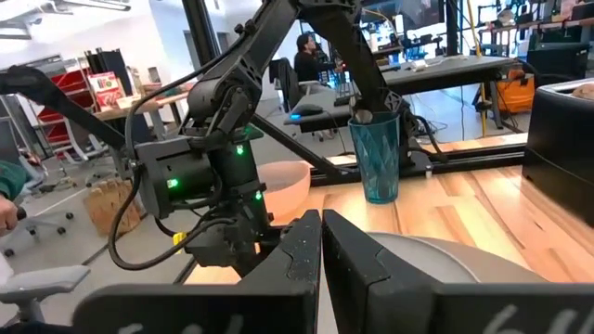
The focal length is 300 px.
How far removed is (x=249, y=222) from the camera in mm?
336

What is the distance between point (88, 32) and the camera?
14.512ft

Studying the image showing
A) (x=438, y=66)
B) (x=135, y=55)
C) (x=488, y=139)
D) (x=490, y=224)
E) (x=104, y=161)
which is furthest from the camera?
(x=135, y=55)

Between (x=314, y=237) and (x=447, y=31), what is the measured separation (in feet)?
5.033

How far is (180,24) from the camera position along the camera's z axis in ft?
15.969

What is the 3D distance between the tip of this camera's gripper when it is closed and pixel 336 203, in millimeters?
497

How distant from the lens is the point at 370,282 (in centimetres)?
5.9

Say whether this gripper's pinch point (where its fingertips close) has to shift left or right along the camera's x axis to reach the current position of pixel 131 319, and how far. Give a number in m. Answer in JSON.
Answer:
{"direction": "left", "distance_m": 0.030}

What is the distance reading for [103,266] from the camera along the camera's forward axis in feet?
7.218

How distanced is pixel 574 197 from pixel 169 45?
527.7 cm

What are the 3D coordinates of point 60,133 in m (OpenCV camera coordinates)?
(-2.953, -0.457, 3.763)

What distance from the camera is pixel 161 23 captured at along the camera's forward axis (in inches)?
180.88

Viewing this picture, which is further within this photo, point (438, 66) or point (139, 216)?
point (139, 216)

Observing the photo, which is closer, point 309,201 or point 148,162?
point 148,162

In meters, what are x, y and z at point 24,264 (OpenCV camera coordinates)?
(-2.213, 0.784, 2.444)

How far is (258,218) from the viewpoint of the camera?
1.161 ft

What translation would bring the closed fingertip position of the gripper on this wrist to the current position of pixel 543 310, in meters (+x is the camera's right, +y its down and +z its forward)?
(0.019, -0.002, -0.074)

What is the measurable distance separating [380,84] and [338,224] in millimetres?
514

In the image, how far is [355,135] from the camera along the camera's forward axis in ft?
1.753

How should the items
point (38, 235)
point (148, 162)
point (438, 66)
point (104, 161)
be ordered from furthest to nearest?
point (104, 161), point (38, 235), point (438, 66), point (148, 162)

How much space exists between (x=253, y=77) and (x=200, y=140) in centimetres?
9.7

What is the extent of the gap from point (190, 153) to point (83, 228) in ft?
10.725

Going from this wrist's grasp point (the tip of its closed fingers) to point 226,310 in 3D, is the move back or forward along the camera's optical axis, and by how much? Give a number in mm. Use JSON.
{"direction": "back", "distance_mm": 74}

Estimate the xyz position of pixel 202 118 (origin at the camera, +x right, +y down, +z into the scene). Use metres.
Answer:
(-0.103, -0.057, 0.337)

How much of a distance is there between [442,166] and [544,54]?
460.3 cm

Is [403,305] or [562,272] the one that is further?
[562,272]

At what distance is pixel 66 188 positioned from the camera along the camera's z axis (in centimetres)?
411.0
